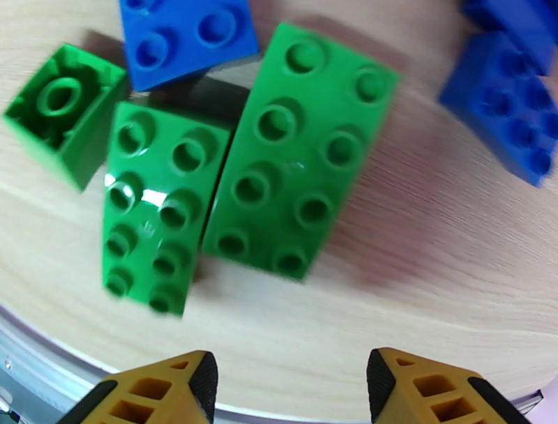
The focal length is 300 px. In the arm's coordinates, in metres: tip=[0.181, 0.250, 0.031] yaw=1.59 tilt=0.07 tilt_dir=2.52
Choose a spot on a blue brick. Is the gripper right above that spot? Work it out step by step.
Blue brick: at (185, 35)
Going straight down, the gripper lands at: (290, 312)
Offset right in the image ~ -0.026 m
Offset up in the image ~ 0.098 m
Image right, in the arm's axes = (cos(yaw), sin(yaw)) = (cos(1.59), sin(1.59)) = (-0.019, 1.000)
Image up, in the arm's axes = (-sin(yaw), cos(yaw)) = (-1.000, -0.019)
Move = offset right * image right + offset up * image up = -0.026 * (-0.019, 1.000) + 0.098 * (-1.000, -0.019) = (-0.098, -0.028) m
New position = tip + move = (0.181, 0.250) + (-0.098, -0.028) = (0.083, 0.222) m
Length of the move = sqrt((-0.098)**2 + (-0.028)**2) = 0.102 m
Lined up (within 0.02 m)? 0.102 >= 0.02, so no
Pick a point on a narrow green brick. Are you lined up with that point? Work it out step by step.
Narrow green brick: at (153, 210)
Going straight down, the gripper lands at: (290, 312)
Offset right in the image ~ -0.038 m
Offset up in the image ~ 0.054 m
Image right, in the arm's axes = (cos(yaw), sin(yaw)) = (cos(1.59), sin(1.59)) = (-0.019, 1.000)
Image up, in the arm's axes = (-sin(yaw), cos(yaw)) = (-1.000, -0.019)
Move = offset right * image right + offset up * image up = -0.038 * (-0.019, 1.000) + 0.054 * (-1.000, -0.019) = (-0.053, -0.039) m
New position = tip + move = (0.181, 0.250) + (-0.053, -0.039) = (0.128, 0.211) m
Length of the move = sqrt((-0.053)**2 + (-0.039)**2) = 0.066 m
Lined up (within 0.02 m)? 0.066 >= 0.02, so no
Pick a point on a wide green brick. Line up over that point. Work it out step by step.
Wide green brick: at (300, 154)
Going straight down, the gripper lands at: (290, 312)
Offset right in the image ~ 0.000 m
Offset up in the image ~ 0.067 m
Image right, in the arm's axes = (cos(yaw), sin(yaw)) = (cos(1.59), sin(1.59)) = (-0.019, 1.000)
Image up, in the arm's axes = (-sin(yaw), cos(yaw)) = (-1.000, -0.019)
Move = offset right * image right + offset up * image up = 0.000 * (-0.019, 1.000) + 0.067 * (-1.000, -0.019) = (-0.067, -0.001) m
New position = tip + move = (0.181, 0.250) + (-0.067, -0.001) = (0.114, 0.249) m
Length of the move = sqrt((-0.067)**2 + (-0.001)**2) = 0.067 m
Already lined up (within 0.02 m)? 0.067 >= 0.02, so no
